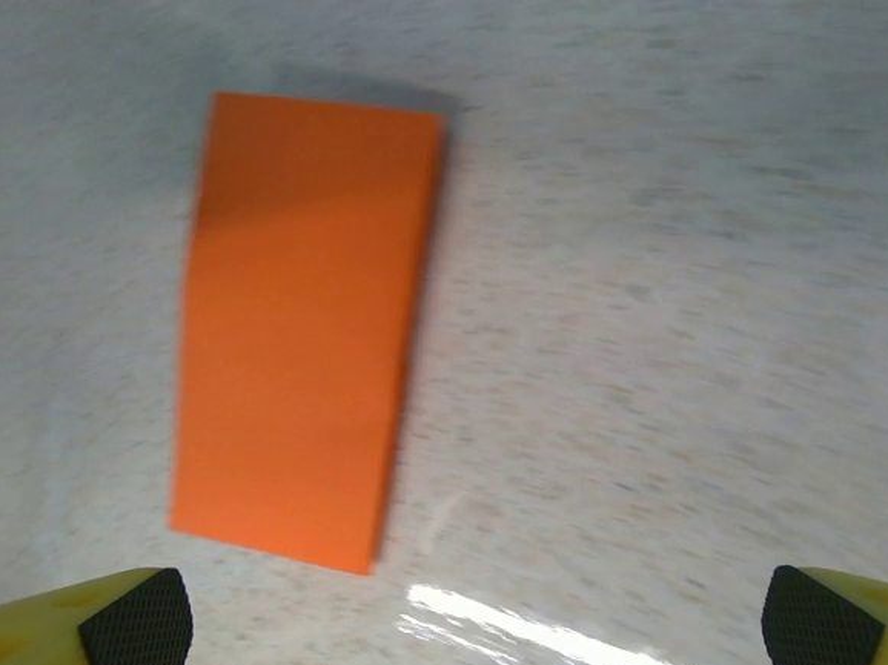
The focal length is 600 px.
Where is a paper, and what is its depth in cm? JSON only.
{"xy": [304, 323], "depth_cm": 24.5}
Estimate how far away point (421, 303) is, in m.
0.25
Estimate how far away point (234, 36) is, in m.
0.31
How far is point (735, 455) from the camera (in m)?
0.19
